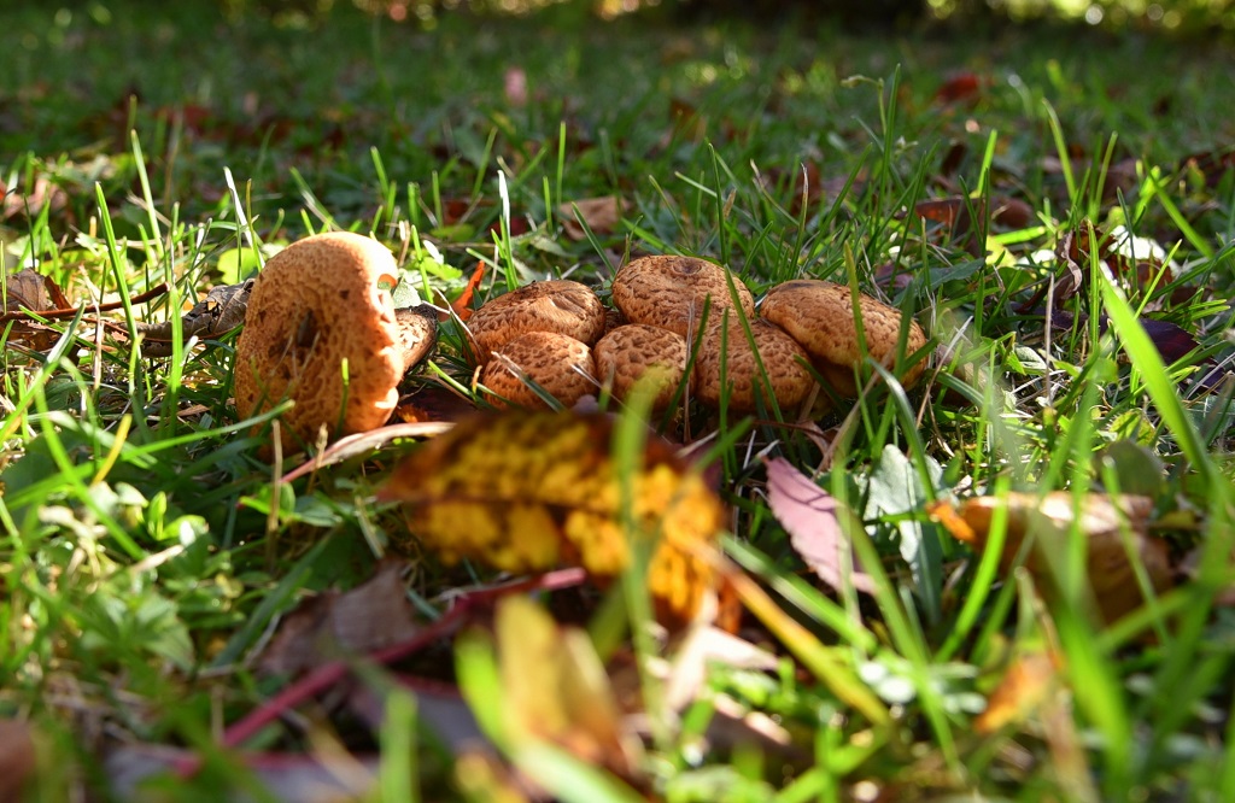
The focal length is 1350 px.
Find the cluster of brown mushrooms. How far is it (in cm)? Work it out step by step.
Pixel: (546, 336)
Opposite edges: (240, 341), (922, 336)
Size in pixels = √((922 - 240)² + (341 - 336)²) = 682 px
True size ≈ 19.0 cm
Distance = focal length · true size / size in pixels = 1350 · 19.0 / 682 = 37.6 cm
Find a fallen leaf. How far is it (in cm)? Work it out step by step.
Pixel: (559, 502)
Opposite edges: (398, 467), (714, 537)
Size in pixels = √((714 - 398)² + (537 - 467)²) = 324 px
True size ≈ 7.0 cm
Distance = focal length · true size / size in pixels = 1350 · 7.0 / 324 = 29.2 cm
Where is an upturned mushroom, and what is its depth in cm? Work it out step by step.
Pixel: (328, 339)
Opposite edges: (287, 447), (366, 238)
Size in pixels = √((366 - 287)² + (447 - 238)²) = 223 px
True size ≈ 6.0 cm
Distance = focal length · true size / size in pixels = 1350 · 6.0 / 223 = 36.3 cm
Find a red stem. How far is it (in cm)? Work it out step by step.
Pixel: (384, 654)
Opposite edges: (176, 768), (580, 568)
Size in pixels = √((580 - 176)² + (768 - 568)²) = 451 px
True size ≈ 9.4 cm
Distance = focal length · true size / size in pixels = 1350 · 9.4 / 451 = 28.1 cm
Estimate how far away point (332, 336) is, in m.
0.353
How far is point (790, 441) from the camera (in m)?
0.378
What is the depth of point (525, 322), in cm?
39.0
